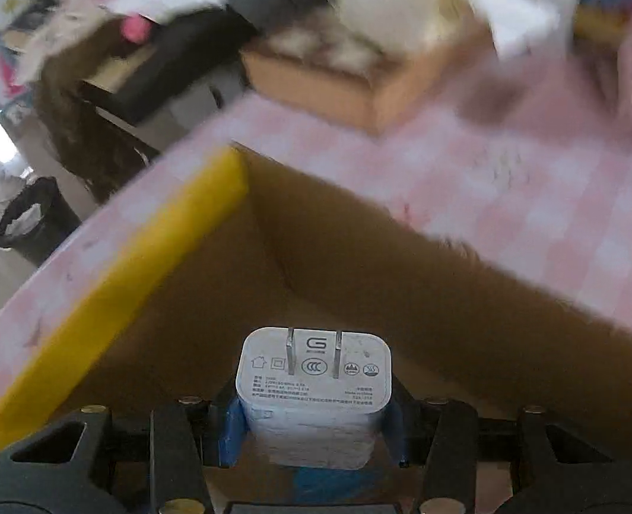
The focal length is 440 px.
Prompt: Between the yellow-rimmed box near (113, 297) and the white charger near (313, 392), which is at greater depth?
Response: My answer is the yellow-rimmed box.

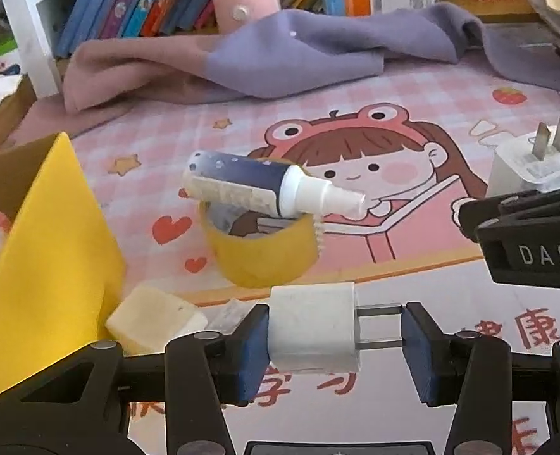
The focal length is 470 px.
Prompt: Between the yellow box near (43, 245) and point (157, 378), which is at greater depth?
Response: My answer is the yellow box near (43, 245).

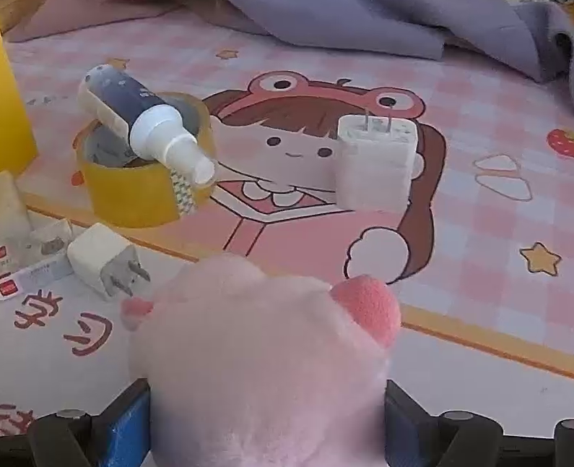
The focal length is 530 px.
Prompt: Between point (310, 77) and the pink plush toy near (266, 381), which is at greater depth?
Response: My answer is point (310, 77).

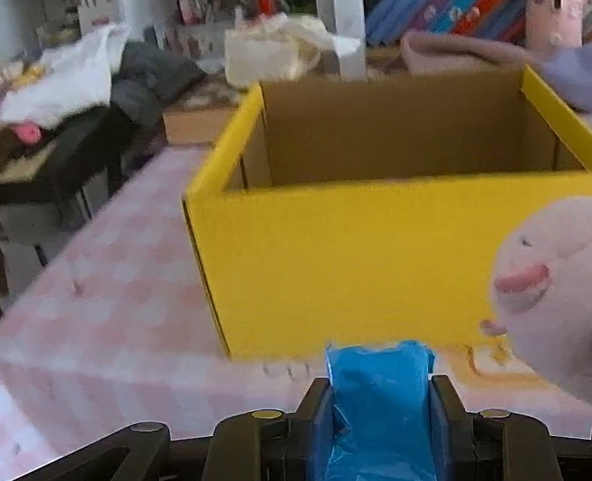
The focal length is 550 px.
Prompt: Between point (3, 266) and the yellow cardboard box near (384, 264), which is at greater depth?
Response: My answer is point (3, 266).

